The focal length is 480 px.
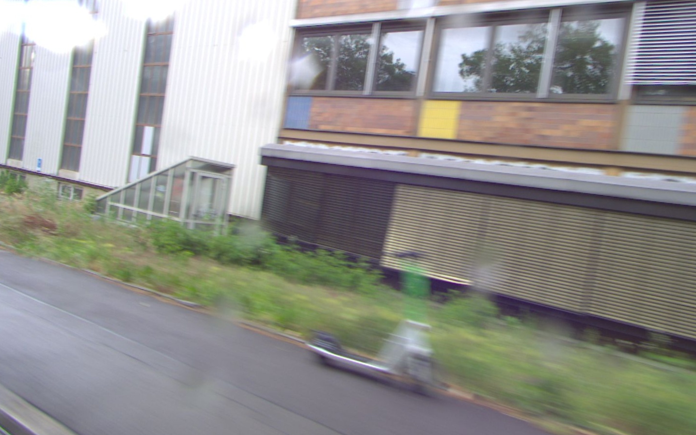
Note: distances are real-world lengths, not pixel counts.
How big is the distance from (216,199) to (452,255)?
7.18 meters

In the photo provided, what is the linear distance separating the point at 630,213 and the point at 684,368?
121 inches

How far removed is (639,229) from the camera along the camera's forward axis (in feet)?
29.0

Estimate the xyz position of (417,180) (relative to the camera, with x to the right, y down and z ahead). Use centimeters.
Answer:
(174, -87, 1183)

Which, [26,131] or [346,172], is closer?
[346,172]

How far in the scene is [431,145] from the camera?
40.4ft

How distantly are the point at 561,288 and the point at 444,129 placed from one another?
4.82 m

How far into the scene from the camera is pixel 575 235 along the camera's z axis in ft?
31.3

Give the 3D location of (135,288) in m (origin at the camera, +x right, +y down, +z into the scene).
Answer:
(-2.94, 0.96, 6.99)

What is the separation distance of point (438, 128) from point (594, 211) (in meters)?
4.48

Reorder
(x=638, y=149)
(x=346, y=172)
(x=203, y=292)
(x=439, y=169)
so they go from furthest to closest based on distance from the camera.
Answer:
(x=346, y=172)
(x=439, y=169)
(x=638, y=149)
(x=203, y=292)

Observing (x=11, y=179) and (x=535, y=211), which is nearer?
(x=535, y=211)

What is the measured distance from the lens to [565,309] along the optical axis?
9.57 m

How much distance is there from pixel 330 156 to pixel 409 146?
222cm

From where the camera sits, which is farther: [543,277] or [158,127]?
[158,127]

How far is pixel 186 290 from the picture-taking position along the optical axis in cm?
704

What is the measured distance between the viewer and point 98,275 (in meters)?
7.65

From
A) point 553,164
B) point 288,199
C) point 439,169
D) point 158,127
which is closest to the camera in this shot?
point 553,164

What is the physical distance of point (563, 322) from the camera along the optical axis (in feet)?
33.2

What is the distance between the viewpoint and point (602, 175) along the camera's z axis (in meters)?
9.47

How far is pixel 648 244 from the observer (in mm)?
8711

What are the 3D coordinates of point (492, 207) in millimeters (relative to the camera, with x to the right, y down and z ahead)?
(3301, -233, 10657)

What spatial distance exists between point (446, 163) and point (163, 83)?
13.2 metres
